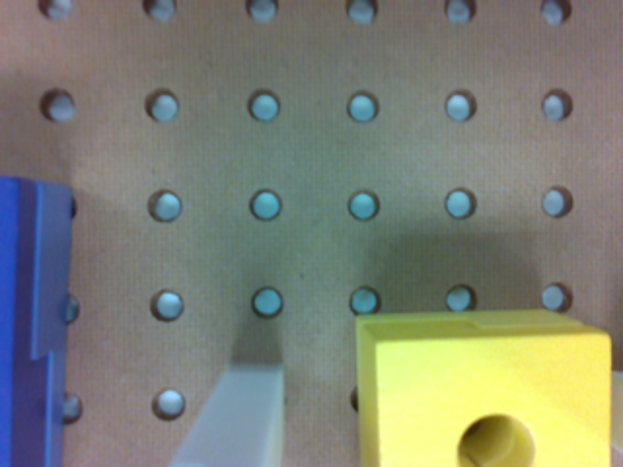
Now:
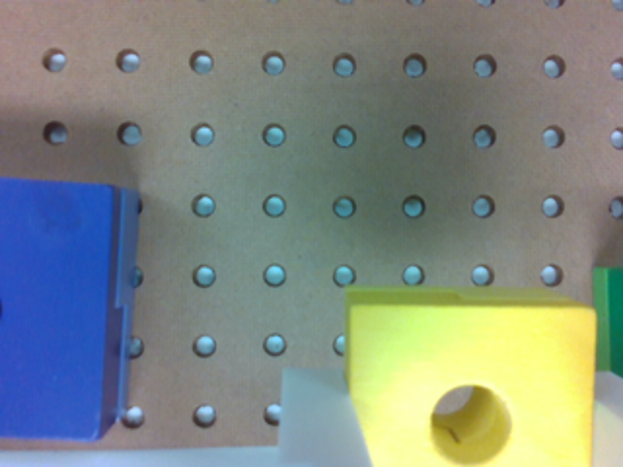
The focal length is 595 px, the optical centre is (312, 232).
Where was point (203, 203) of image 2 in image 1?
[164, 202]
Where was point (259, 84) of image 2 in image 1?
[242, 33]
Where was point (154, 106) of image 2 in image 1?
[93, 65]
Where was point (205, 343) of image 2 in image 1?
[170, 401]
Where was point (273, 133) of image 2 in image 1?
[262, 103]
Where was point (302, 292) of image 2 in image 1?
[306, 326]
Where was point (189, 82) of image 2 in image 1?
[142, 31]
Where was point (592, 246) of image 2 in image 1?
out of view
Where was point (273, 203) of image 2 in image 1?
[264, 201]
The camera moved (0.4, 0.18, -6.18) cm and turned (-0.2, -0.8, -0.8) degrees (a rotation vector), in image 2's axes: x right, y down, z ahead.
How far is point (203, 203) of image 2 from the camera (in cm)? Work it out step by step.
In image 1: (164, 202)
Lens distortion: small
With the camera's turn undone = (164, 202) rotated by (0.2, 0.8, 0.8) degrees = (173, 198)
Disparity in x = 173 - 203 = -30 px
Pixels from centre = 173 - 312 = -139 px
Depth = (focal length × move right - pixels from centre × move ahead) / disparity = (595 × 0.4 - (-139) × (-6.18)) / (-30) = (238 - 859.02) / (-30) = -621.02 / (-30) = 20.7 cm
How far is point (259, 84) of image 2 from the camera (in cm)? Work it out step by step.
In image 1: (242, 33)
Lens distortion: small
With the camera's turn undone = (242, 33) rotated by (0.2, 0.8, 0.8) degrees = (253, 30)
Disparity in y = 30 - 84 = -54 px
Pixels from centre = 30 - 232 = -202 px
Depth = (focal length × move down - pixels from centre × move ahead) / disparity = (595 × 0.18 - (-202) × (-6.18)) / (-54) = (107.1 - 1248.36) / (-54) = -1141.26 / (-54) = 21.1 cm
